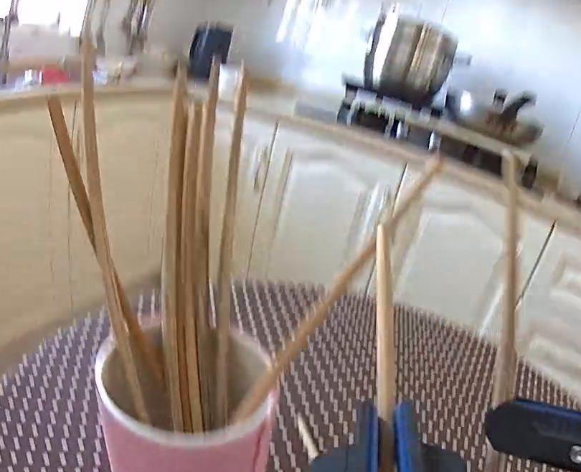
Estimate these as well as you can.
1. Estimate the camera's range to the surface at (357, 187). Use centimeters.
About 122.6 centimeters from the camera.
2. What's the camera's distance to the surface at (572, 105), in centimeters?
Roughly 137.5 centimeters.
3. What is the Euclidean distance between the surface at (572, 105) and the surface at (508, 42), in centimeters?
Approximately 34.7 centimeters.
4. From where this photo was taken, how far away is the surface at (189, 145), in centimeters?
18.6 centimeters, roughly.
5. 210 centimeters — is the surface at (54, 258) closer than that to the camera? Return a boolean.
true
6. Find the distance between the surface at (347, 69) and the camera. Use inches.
Depth: 71.7 inches.
